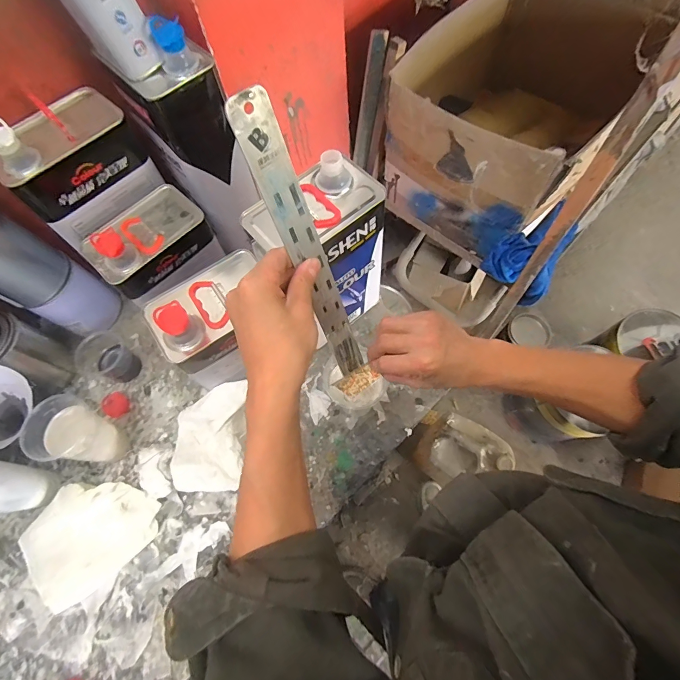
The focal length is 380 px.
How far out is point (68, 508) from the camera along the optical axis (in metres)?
0.55

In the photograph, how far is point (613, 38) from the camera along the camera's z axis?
2.481 ft

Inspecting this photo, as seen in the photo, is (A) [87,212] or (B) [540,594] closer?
(B) [540,594]

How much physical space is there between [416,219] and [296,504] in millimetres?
814

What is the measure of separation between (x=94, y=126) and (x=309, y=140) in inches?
15.29

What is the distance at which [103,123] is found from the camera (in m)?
0.52

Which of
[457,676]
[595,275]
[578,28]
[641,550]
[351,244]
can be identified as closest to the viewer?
[457,676]

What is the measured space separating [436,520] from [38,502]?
59.3 cm

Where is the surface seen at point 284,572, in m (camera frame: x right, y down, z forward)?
(-0.035, 0.147, 0.238)

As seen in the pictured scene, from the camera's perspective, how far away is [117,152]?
0.56 m

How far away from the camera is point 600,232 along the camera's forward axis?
160.8cm

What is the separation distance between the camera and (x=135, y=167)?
56.4 centimetres

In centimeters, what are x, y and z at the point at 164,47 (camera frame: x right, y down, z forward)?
(-21.2, -35.3, 45.4)

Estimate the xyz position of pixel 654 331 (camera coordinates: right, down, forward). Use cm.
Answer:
(97.8, -2.6, 117.1)

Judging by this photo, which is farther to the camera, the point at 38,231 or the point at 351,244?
the point at 38,231

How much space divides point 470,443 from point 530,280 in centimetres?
49.0

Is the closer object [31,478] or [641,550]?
[641,550]

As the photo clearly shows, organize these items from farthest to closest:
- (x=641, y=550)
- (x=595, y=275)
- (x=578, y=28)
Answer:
(x=595, y=275)
(x=578, y=28)
(x=641, y=550)

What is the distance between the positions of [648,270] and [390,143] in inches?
55.57

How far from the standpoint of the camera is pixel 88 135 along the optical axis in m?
0.51

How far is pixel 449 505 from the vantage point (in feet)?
1.42

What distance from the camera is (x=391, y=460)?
1.38 meters

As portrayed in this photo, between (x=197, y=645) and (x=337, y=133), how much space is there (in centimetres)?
87.3
